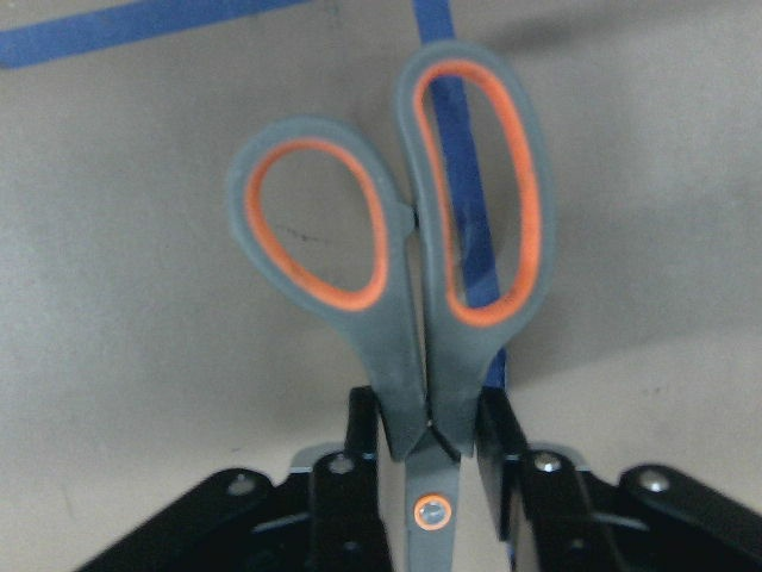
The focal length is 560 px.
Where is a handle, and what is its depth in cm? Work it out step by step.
Pixel: (464, 336)
Edge pixels: (423, 252), (552, 236)
Size in pixels = √((552 − 423)² + (252 − 236)²) = 130 px
True size ≈ 3.4 cm
Depth = focal length × true size ÷ size in pixels = 560 × 3.4 ÷ 130 = 14.6 cm
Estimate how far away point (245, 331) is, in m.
0.147
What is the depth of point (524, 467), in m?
0.112
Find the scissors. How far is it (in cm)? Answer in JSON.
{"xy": [426, 411], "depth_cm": 14.9}
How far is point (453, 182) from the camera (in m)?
0.147
